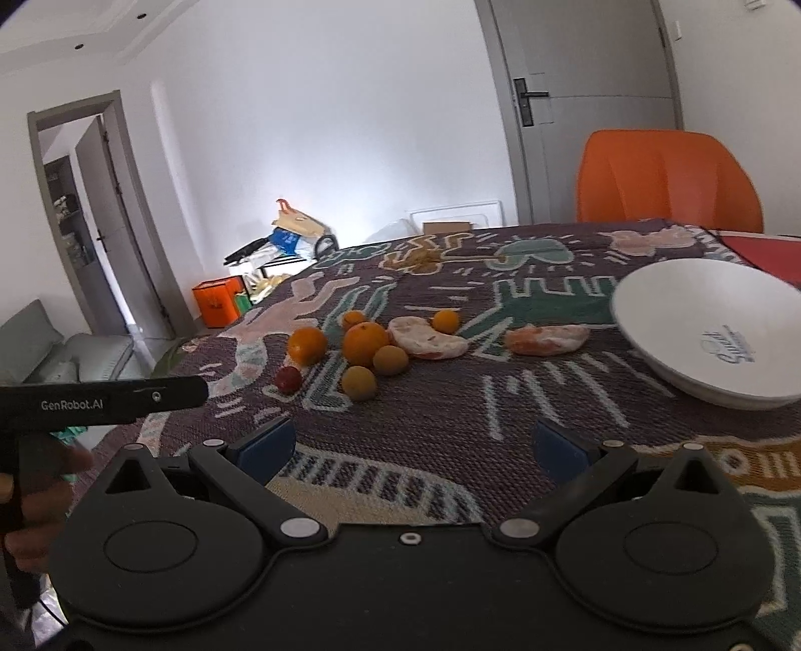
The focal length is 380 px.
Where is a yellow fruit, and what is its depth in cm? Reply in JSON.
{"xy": [360, 385], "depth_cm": 28.3}
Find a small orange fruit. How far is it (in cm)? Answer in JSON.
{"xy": [307, 344], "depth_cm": 34.1}
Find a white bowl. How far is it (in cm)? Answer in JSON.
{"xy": [716, 328], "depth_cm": 24.4}
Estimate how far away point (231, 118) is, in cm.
183.8
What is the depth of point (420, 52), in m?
1.415
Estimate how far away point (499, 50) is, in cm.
131.1
